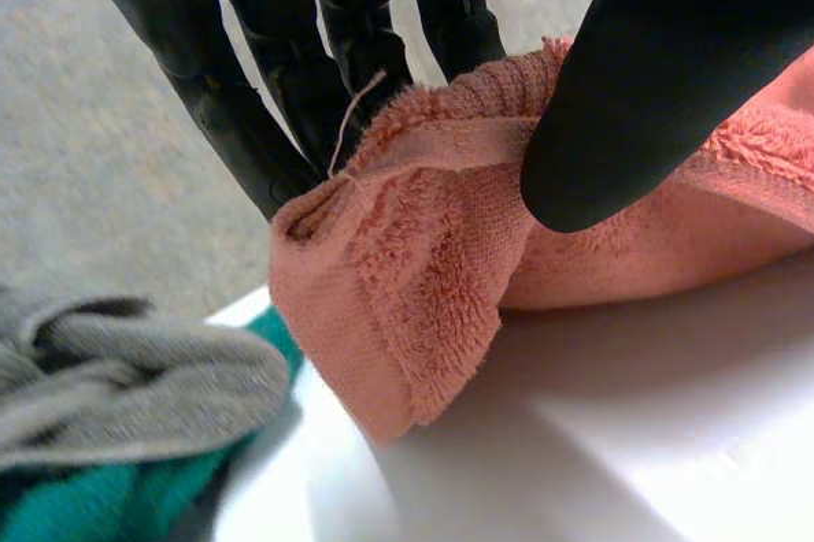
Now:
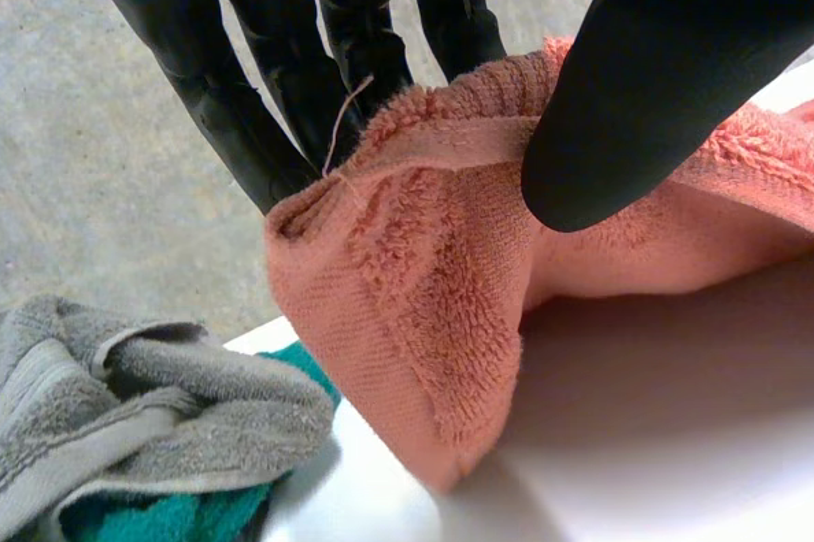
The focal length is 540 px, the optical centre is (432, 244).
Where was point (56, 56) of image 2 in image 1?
out of view
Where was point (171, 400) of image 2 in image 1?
[108, 372]
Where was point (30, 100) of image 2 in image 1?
out of view
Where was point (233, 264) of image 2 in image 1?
[191, 245]
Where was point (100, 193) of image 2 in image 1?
[39, 181]
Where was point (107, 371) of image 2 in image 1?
[39, 350]
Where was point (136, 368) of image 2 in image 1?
[70, 344]
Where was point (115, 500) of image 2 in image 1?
[34, 473]
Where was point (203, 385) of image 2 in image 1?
[145, 354]
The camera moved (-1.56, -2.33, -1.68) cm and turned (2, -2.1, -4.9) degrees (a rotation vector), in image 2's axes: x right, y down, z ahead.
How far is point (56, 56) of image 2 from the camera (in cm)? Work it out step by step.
In image 1: out of view, so can't triangulate
Depth by eye ≈ 53.6 cm
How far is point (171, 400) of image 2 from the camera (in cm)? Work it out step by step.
In image 1: (108, 372)
Lens distortion: small
Corrected for the turn = (108, 372) rotated by (-2, 2.1, 4.9) degrees = (122, 362)
Disparity in x = 122 − 171 = -49 px
Pixels from centre = 122 − 432 = -310 px
Depth = (focal length × move right − pixels from centre × move ahead) ÷ disparity = (540 × (-1.56) − (-310) × (-1.68)) ÷ (-49) = (-842.4 − 520.8) ÷ (-49) = -1363.2 ÷ (-49) = 27.8 cm
